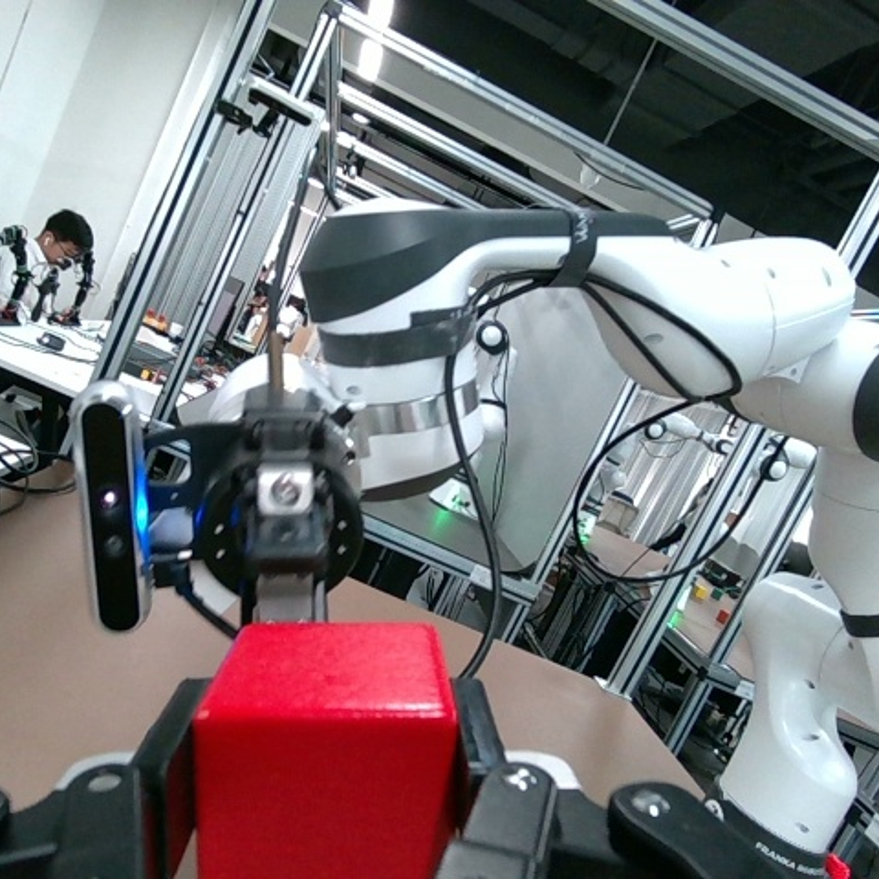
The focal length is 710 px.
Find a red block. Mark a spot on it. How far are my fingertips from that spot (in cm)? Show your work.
Where the fingertips would meet: at (329, 715), depth: about 16.4 cm
Red block: at (325, 724), depth: about 13.2 cm
Forward = object depth - fingertip depth = 13.2 - 16.4 = -3.2 cm
Right of the fingertips: about 0.1 cm
Down from the fingertips: about -1.1 cm
Total distance = sqrt(forward^2 + right^2 + down^2) = sqrt((-3.2)^2 + 0.1^2 + (-1.1)^2) = 3.4 cm
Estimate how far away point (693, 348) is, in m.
0.483
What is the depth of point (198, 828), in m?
0.135
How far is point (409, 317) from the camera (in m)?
0.444
